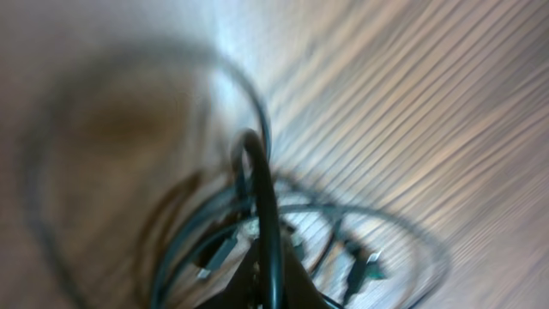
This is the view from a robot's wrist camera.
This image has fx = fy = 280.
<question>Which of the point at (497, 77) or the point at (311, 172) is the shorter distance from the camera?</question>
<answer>The point at (311, 172)</answer>
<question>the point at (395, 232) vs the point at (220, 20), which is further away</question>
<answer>The point at (395, 232)</answer>
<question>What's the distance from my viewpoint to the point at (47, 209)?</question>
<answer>Roughly 12.5 centimeters</answer>
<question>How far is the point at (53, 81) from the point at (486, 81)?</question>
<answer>Roughly 24.4 centimeters</answer>
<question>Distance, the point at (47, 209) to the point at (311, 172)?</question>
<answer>Roughly 13.0 centimeters</answer>
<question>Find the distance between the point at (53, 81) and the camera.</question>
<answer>Roughly 11.3 centimeters</answer>
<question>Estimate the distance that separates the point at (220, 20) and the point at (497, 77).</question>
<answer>Roughly 18.6 centimeters</answer>
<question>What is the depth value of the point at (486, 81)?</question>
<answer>Roughly 18.4 centimeters</answer>
